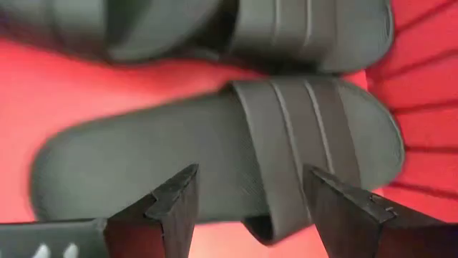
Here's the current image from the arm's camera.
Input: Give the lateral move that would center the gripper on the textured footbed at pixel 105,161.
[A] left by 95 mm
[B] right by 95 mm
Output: [A] left by 95 mm
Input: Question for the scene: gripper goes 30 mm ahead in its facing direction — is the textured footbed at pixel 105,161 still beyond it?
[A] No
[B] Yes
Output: [B] Yes
